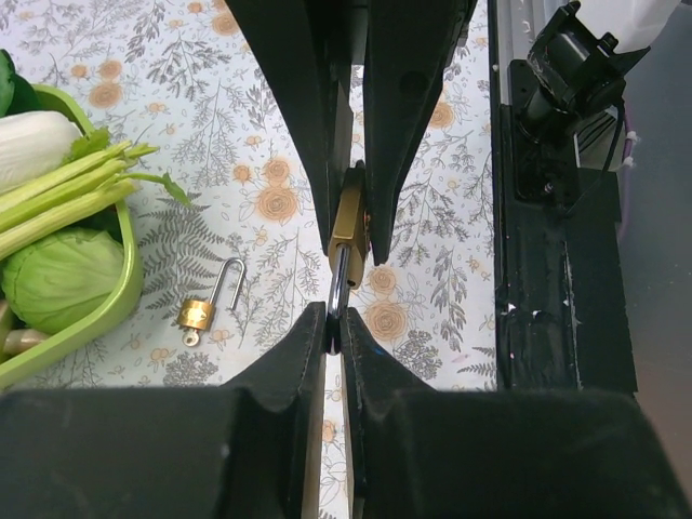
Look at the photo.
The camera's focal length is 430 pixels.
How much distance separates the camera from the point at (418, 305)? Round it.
42 cm or so.
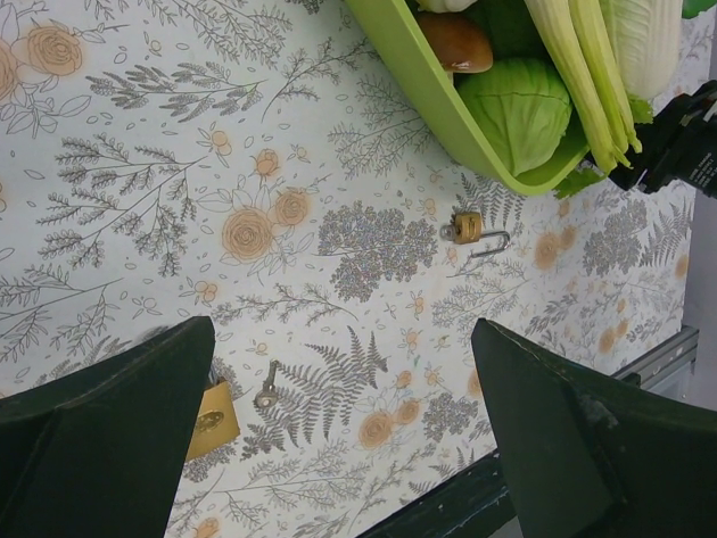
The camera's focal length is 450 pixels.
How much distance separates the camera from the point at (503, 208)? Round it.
48 cm or so.
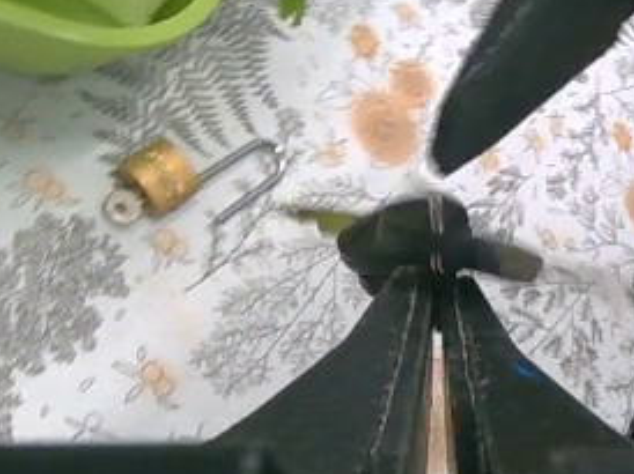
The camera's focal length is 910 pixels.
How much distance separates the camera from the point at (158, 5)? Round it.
39 cm or so.
